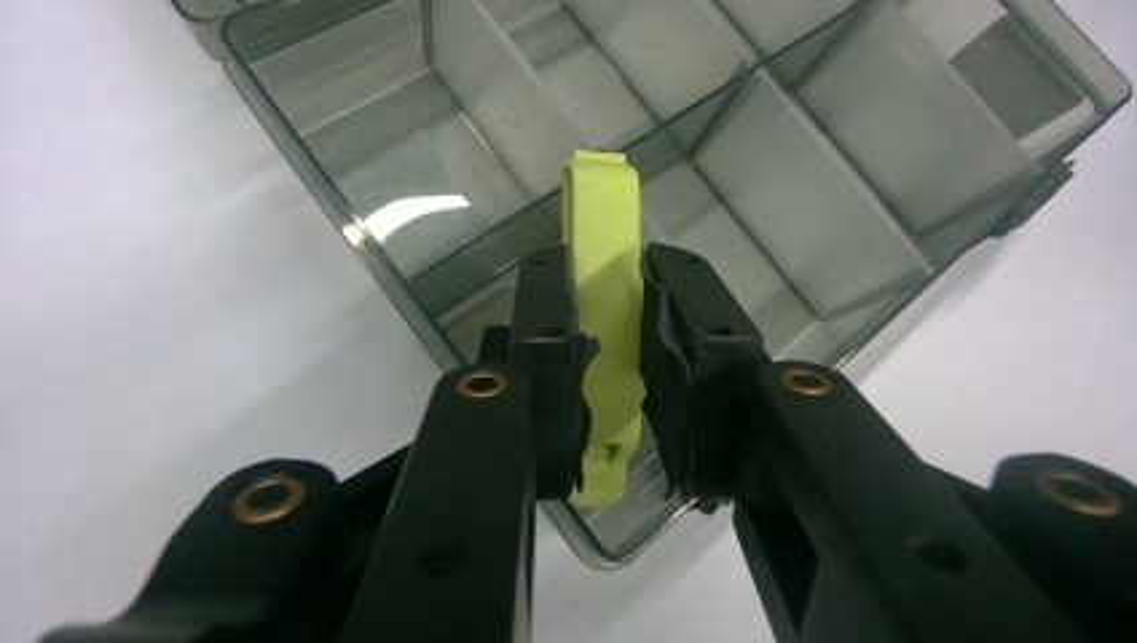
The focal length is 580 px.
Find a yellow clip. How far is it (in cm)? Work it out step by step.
Location: (602, 180)
Edges: (600, 153), (609, 501)
Size in the image = sqrt((609 - 600)^2 + (501 - 153)^2) = 348 px
True size ≈ 6.1 cm
Distance = focal length * true size / size in the image = 580 * 6.1 / 348 = 10.2 cm
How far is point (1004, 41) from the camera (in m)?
0.176
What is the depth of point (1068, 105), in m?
0.169
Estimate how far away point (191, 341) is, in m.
0.136
